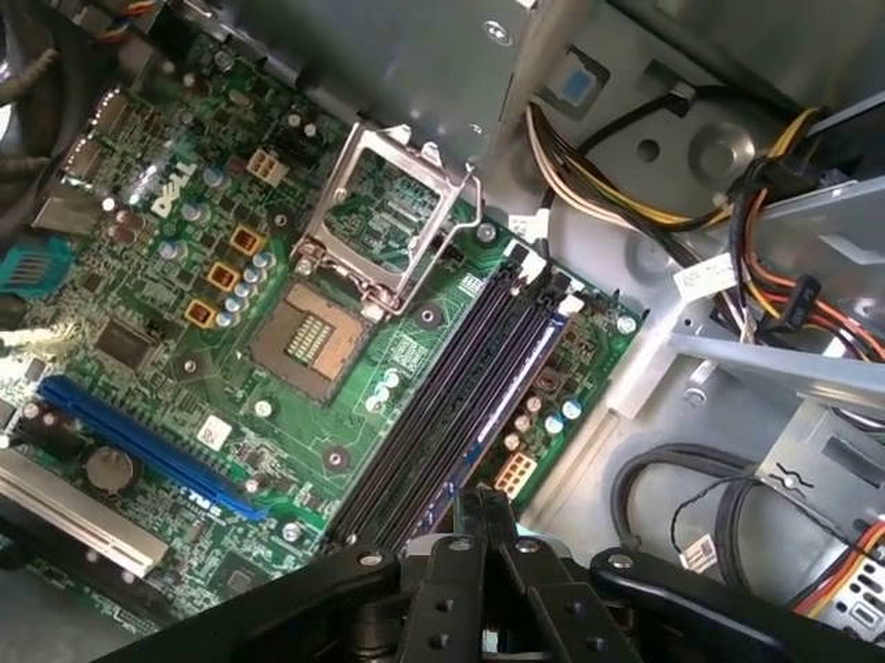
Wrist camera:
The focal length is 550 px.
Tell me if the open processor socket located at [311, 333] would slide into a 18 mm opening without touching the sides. no
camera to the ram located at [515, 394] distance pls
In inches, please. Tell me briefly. The depth of the ram located at [515, 394] is 8.3 in.
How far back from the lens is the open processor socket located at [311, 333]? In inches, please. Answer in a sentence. From where the picture was taken, the open processor socket located at [311, 333] is about 9.3 in away.
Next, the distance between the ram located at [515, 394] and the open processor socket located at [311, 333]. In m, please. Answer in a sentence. Between the ram located at [515, 394] and the open processor socket located at [311, 333], the distance is 0.092 m.
